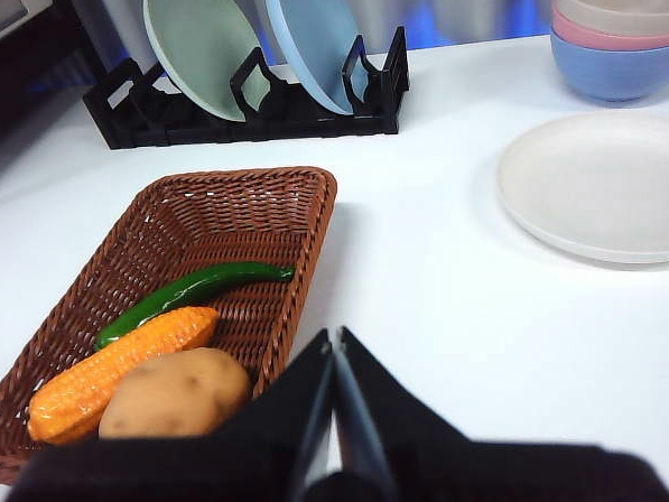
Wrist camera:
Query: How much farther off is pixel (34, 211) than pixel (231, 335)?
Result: 219 mm
